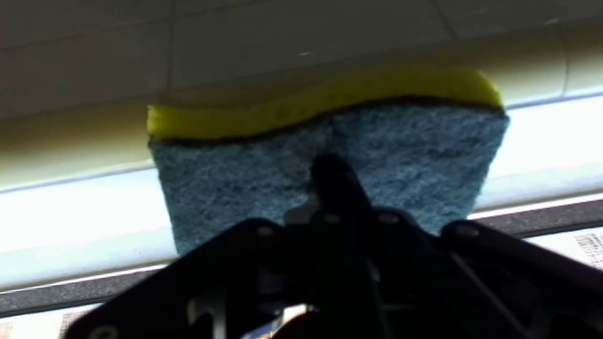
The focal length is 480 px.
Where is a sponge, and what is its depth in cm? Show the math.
Position in the image: (411, 121)
Edges: (158, 171), (500, 143)
Size in the image = √((500 - 158)² + (171 - 143)²) = 343 px
Actual size ≈ 11.4 cm
Depth = focal length × actual size / size in the image = 480 × 11.4 / 343 = 16.0 cm
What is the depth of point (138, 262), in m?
0.320
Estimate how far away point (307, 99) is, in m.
0.159
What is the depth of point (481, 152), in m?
0.161
